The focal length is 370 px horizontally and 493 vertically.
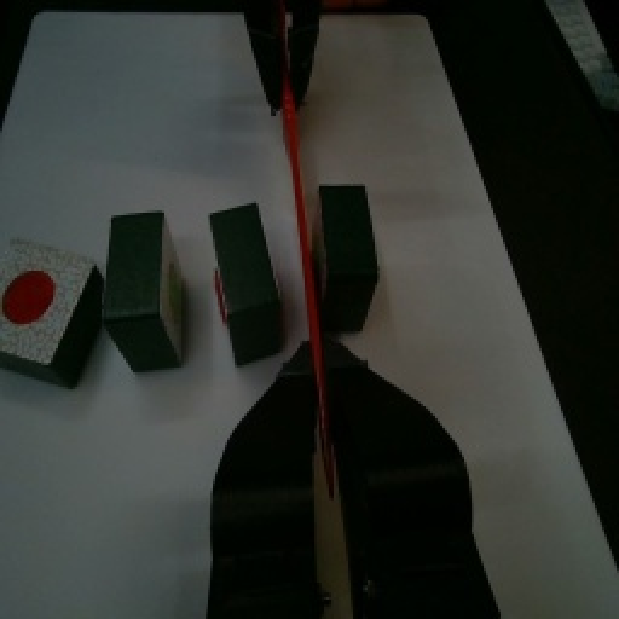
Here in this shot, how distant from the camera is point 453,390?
15.5 centimetres

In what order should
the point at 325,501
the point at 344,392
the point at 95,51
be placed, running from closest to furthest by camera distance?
1. the point at 344,392
2. the point at 325,501
3. the point at 95,51

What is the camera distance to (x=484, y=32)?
25.2 cm

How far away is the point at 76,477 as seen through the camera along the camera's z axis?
5.26 inches

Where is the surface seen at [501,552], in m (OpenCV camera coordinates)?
(0.069, 0.066, 0.134)

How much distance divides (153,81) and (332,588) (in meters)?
0.214

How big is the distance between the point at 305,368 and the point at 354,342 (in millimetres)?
47

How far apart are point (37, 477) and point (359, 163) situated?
175mm

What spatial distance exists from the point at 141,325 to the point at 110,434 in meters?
0.039

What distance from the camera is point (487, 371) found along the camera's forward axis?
0.160 meters

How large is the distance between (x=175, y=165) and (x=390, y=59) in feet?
0.465

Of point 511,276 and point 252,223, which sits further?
point 511,276

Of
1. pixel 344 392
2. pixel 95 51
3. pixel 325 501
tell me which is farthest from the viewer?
pixel 95 51

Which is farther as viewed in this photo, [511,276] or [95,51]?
[95,51]

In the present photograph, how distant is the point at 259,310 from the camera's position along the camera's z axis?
13.0 cm

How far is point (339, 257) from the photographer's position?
136 mm

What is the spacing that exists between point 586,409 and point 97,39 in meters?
0.296

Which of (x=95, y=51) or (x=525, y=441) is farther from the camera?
(x=95, y=51)

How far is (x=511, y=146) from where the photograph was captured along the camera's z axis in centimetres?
21.2

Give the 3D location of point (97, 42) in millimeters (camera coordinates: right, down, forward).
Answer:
(-128, -120, 221)

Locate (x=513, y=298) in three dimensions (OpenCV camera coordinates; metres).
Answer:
(0.095, -0.004, 0.174)

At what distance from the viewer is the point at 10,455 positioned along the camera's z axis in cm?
13.5

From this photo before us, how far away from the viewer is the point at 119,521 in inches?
5.10
